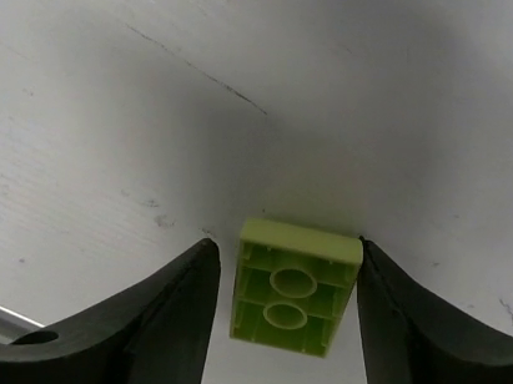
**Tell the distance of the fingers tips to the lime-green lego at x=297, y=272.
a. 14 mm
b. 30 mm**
a

